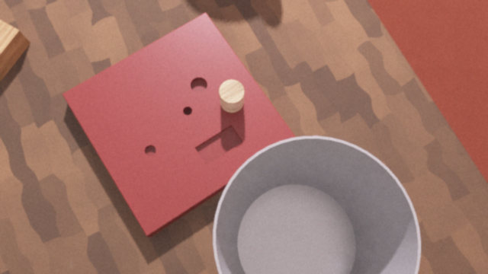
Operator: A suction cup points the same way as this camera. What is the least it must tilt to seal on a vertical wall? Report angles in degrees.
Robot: 74
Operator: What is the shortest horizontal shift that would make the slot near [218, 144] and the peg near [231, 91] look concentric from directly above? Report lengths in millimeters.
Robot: 34
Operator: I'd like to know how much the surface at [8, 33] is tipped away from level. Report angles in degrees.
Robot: 0
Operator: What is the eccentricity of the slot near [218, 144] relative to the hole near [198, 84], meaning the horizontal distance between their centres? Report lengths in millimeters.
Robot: 48
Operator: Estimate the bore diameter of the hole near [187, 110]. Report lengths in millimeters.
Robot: 7
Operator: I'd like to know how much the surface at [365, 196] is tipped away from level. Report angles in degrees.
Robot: 82
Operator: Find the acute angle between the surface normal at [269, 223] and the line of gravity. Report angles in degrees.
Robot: 0
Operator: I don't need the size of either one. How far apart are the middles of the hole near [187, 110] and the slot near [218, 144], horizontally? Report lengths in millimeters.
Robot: 34
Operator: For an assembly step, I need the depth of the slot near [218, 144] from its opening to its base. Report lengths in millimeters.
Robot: 3
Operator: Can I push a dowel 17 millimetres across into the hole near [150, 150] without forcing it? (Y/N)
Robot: N
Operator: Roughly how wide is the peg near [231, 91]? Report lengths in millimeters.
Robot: 17
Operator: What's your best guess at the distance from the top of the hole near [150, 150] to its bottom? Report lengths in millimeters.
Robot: 3
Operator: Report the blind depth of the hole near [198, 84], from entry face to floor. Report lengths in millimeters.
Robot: 4
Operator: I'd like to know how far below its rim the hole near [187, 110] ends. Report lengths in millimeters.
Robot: 8
